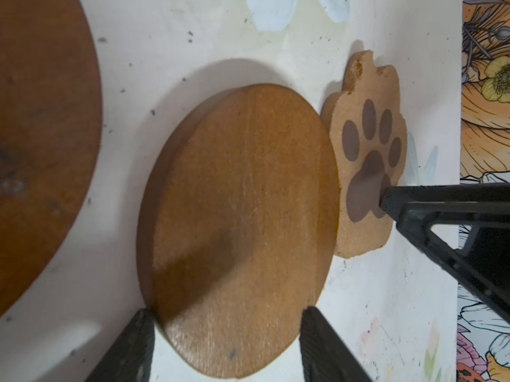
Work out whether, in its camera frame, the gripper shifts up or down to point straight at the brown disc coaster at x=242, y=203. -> up
